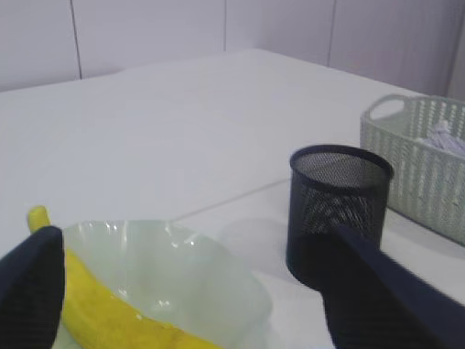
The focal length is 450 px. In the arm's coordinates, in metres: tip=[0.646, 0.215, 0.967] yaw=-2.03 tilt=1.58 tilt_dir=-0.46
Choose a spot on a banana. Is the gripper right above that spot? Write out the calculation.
Banana: at (134, 343)
Spot straight below the gripper: below the picture
Offset right in the picture ≈ -0.034 m
Offset up in the picture ≈ 0.135 m
Picture right, in the arm's axes = (cos(yaw), sin(yaw)) = (cos(-2.03), sin(-2.03)) = (-0.443, -0.896)
Picture up, in the arm's axes = (-sin(yaw), cos(yaw)) = (0.896, -0.443)
Move = offset right * picture right + offset up * picture up = -0.034 * (-0.443, -0.896) + 0.135 * (0.896, -0.443) = (0.136, -0.029) m
Target = tip + move = (0.646, 0.215) + (0.136, -0.029) = (0.782, 0.186) m
Distance to move = sqrt(0.136^2 + (-0.029)^2) = 0.139 m
Lined up (within 0.02 m)? 0.139 >= 0.02, so no
